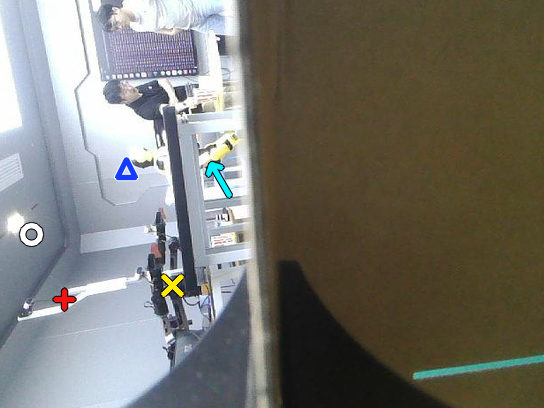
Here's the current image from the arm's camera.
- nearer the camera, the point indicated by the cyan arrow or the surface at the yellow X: The surface at the yellow X
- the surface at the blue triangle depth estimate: 4.6 m
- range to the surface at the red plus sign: 2.1 m
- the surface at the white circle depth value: 4.0 m
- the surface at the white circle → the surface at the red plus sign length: 2.3 m
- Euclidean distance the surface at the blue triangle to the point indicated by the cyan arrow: 1.5 m
